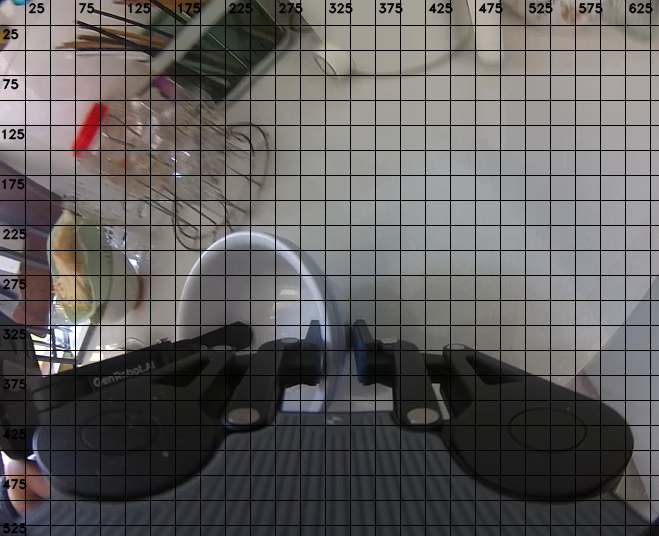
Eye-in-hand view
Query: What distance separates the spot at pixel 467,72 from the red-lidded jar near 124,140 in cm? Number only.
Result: 37.1
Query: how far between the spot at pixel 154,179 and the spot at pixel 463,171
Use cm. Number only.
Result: 32.5
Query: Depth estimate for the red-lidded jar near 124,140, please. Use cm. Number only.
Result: 27.2
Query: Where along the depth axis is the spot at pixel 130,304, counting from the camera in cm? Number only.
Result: 35.3
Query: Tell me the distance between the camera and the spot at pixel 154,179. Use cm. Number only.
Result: 30.6
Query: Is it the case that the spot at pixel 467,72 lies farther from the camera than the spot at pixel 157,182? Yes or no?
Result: no
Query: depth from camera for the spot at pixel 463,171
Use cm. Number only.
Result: 21.4
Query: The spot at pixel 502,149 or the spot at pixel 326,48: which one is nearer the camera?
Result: spot at pixel 502,149
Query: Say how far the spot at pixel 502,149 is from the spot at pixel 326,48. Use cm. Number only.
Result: 19.0
